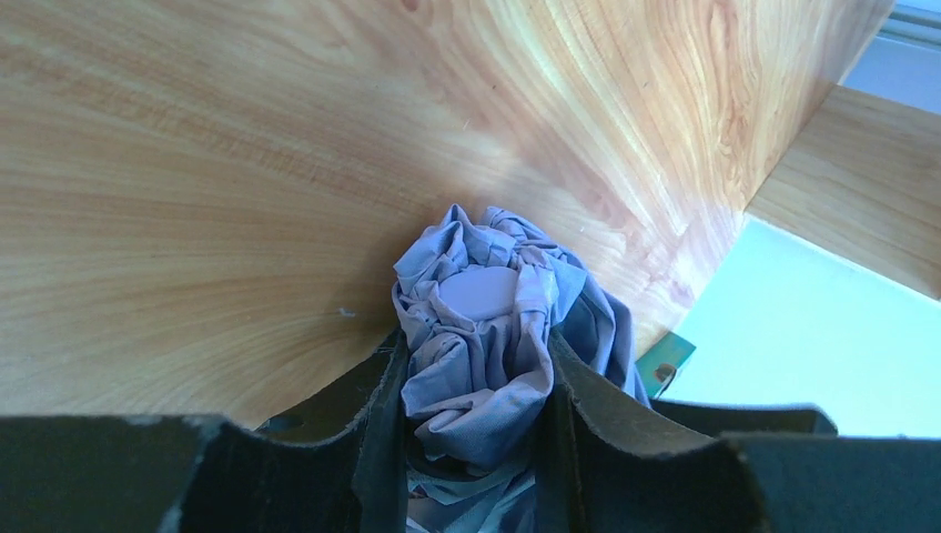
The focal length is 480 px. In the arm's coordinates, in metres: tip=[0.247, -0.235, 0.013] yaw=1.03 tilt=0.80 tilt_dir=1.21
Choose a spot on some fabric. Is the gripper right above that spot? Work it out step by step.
Fabric: pixel (478, 385)
Spot straight below the gripper: (440, 300)
Offset right in the picture ≈ -0.022 m, after correcting for the viewing angle (in raw pixels, the point is right of the landing spot)
Offset up in the picture ≈ 0.018 m, after correcting for the viewing angle (in raw pixels, the point is below the landing spot)
Picture right, in the arm's axes = (cos(yaw), sin(yaw)) = (cos(1.03), sin(1.03)) = (0.515, 0.857)
Picture up, in the arm's axes = (-sin(yaw), cos(yaw)) = (-0.857, 0.515)
Move = offset right × picture right + offset up × picture up = -0.022 × (0.515, 0.857) + 0.018 × (-0.857, 0.515) = (-0.027, -0.010) m
Goal = tip + move = (0.247, -0.235) + (-0.027, -0.010) = (0.220, -0.245) m
Length of the move = √((-0.027)² + (-0.010)²) = 0.029 m
Lined up (within 0.02 m)? 0.029 ≥ 0.02, so no
